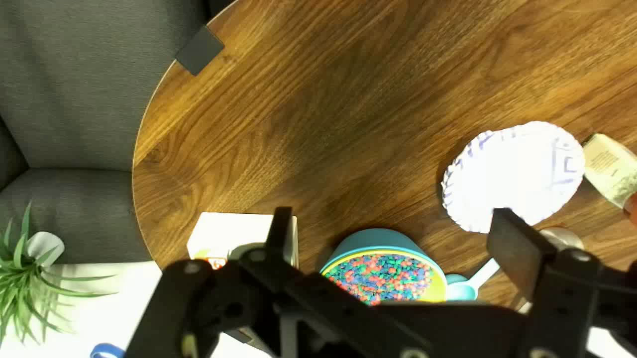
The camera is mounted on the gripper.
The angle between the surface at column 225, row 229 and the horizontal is 90°.
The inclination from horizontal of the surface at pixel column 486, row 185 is 21°.
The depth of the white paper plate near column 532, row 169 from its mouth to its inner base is 3cm.
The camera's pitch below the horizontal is 53°.
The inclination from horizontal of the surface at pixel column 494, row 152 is 32°.
